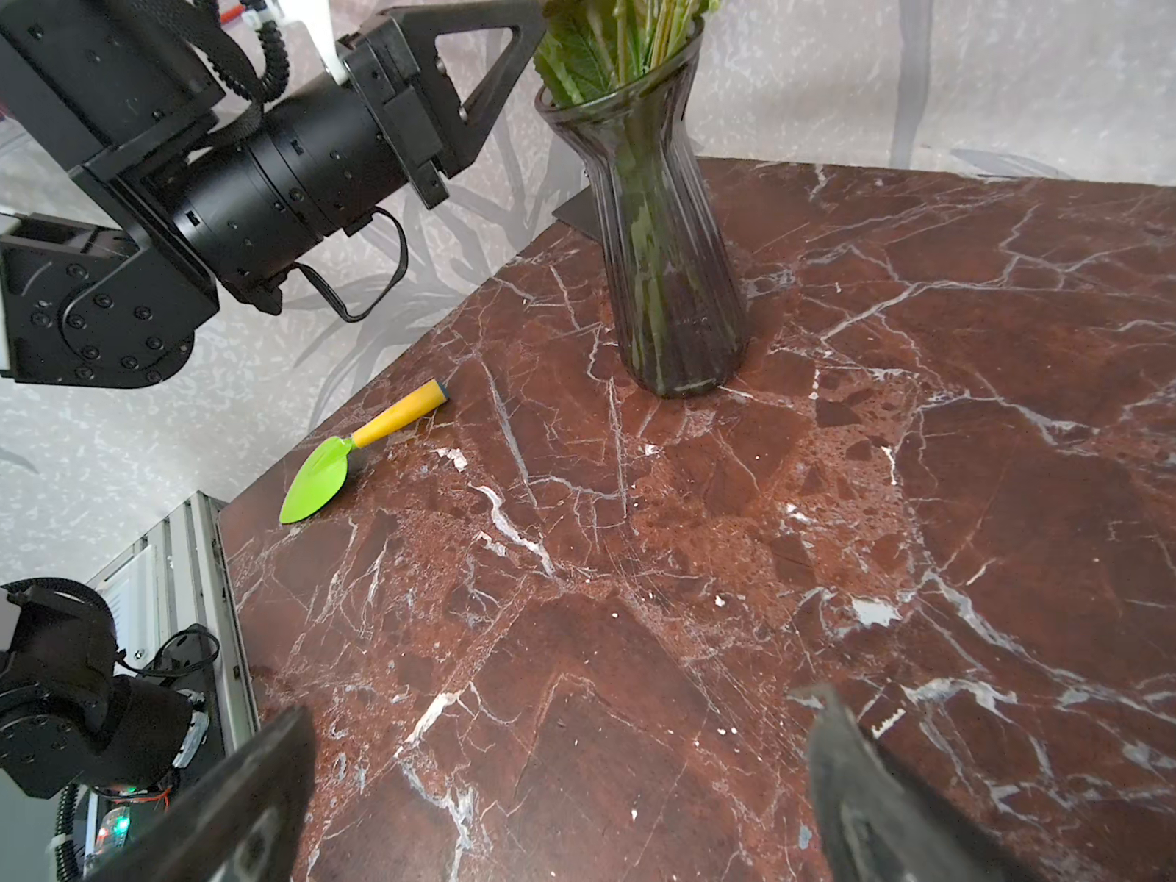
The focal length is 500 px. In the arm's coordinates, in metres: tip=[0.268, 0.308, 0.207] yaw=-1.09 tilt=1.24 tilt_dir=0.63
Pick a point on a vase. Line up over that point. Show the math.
Vase: at (674, 292)
Spot straight below the gripper: (726, 852)
Gap right in the picture: about 0.040 m (measured parallel to the ground, though from here the point appears left of the landing spot)
Gap up in the picture: about 0.282 m
Picture right, in the arm's axes = (cos(yaw), sin(yaw)) = (cos(-1.09), sin(-1.09)) = (0.462, -0.887)
Picture up, in the arm's axes = (-sin(yaw), cos(yaw)) = (0.887, 0.462)
Move = gap right * picture right + gap up * picture up = 0.040 * (0.462, -0.887) + 0.282 * (0.887, 0.462) = (0.269, 0.095) m
New position = tip + move = (0.268, 0.308) + (0.269, 0.095) = (0.537, 0.403) m
Length of the move = sqrt(0.269^2 + 0.095^2) = 0.285 m
Lined up already (within 0.02 m)? 0.285 >= 0.02, so no
